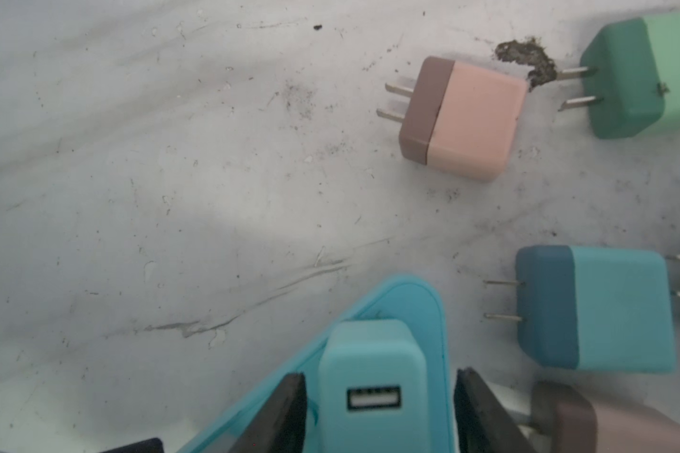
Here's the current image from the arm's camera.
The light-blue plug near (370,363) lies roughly 2.6 cm from the fingertips.
